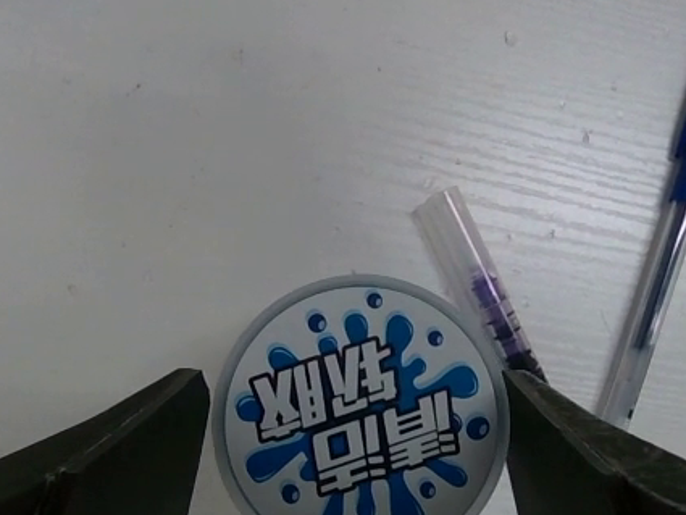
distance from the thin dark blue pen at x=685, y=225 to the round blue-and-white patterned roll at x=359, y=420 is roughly 5in
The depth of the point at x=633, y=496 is 3in.
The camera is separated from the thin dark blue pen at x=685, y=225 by 8in.
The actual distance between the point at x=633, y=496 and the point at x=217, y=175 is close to 6in.
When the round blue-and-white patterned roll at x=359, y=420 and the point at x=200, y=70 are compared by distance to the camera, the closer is the round blue-and-white patterned roll at x=359, y=420.
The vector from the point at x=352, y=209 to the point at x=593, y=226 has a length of 3in.
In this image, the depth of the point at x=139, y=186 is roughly 8in.
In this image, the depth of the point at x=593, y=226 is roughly 8in.
